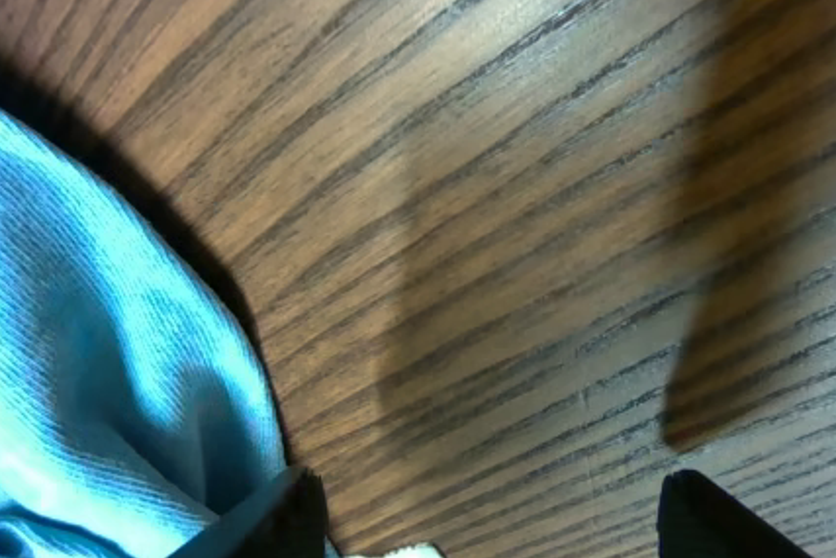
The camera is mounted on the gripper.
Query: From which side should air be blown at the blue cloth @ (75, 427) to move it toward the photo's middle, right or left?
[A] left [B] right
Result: A
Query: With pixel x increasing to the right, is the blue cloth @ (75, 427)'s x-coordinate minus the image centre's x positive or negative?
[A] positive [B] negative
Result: B
